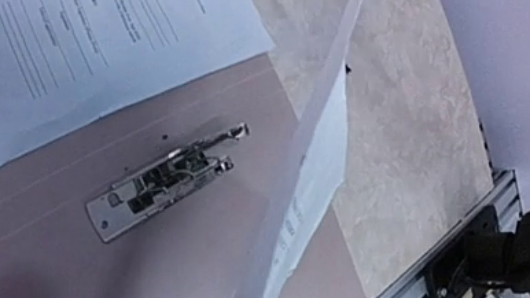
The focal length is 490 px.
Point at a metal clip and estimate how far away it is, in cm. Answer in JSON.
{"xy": [186, 169], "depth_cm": 35.2}
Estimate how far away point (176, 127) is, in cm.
35.0
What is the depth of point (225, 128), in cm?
37.2
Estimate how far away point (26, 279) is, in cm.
28.7
